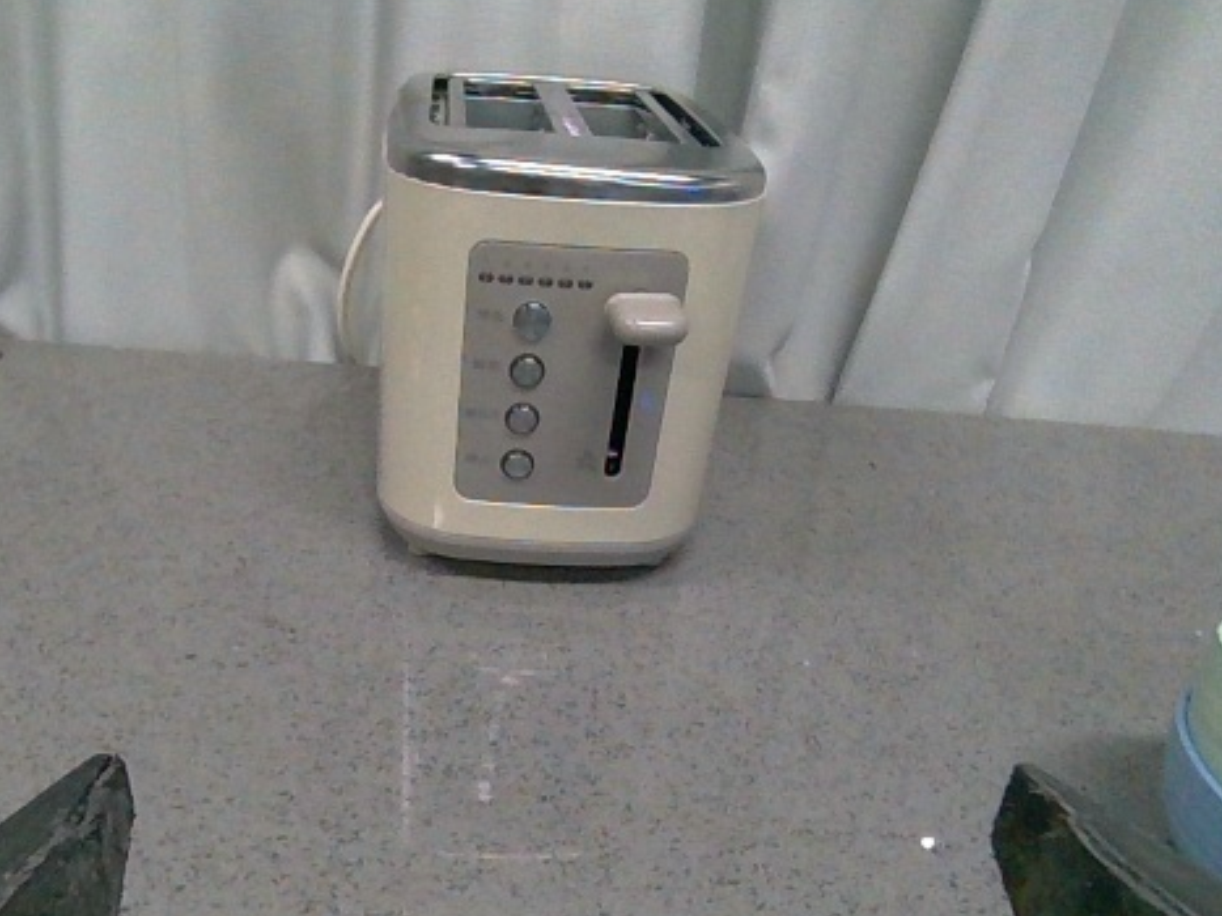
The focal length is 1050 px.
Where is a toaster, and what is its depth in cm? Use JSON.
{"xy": [571, 221], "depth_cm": 39.3}
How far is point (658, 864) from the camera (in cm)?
34.7
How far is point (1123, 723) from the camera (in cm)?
43.0
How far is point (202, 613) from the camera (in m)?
0.454
